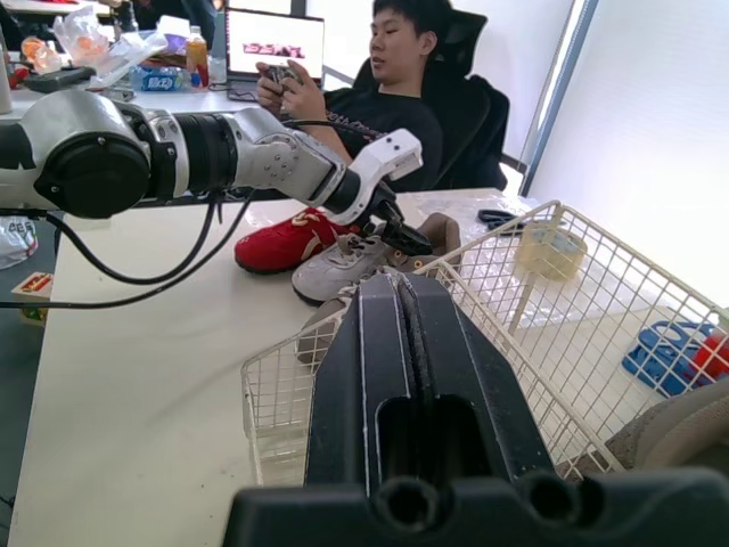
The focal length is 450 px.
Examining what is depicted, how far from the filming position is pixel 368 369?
2.61 inches

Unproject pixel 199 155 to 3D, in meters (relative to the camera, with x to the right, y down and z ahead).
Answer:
(-0.129, -0.090, 0.341)

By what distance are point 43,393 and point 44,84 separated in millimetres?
1158

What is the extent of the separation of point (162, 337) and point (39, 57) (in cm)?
134.9

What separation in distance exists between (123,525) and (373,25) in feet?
3.522

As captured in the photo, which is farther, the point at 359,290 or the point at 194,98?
the point at 194,98

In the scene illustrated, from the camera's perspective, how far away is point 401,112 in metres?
1.059

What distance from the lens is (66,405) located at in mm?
381

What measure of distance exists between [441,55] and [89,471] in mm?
1094

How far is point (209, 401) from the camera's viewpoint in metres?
0.403

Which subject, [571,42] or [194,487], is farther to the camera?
[571,42]

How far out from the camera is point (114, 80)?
127.7 centimetres

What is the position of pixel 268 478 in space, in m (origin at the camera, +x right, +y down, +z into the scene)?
(-0.079, 0.163, 0.351)

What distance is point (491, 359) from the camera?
0.071 meters

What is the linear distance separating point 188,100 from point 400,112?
2.084 ft

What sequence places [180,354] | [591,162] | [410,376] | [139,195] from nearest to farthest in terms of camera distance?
[410,376], [139,195], [180,354], [591,162]

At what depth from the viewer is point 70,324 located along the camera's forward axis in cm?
45.4

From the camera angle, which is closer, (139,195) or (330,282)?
(139,195)

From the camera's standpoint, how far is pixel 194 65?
4.487ft

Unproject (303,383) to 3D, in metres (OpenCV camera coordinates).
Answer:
(-0.062, 0.108, 0.435)

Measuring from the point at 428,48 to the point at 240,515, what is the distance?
1.162 m

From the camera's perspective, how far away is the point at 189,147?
1.098 feet

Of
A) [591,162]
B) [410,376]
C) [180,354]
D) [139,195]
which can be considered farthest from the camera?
[591,162]
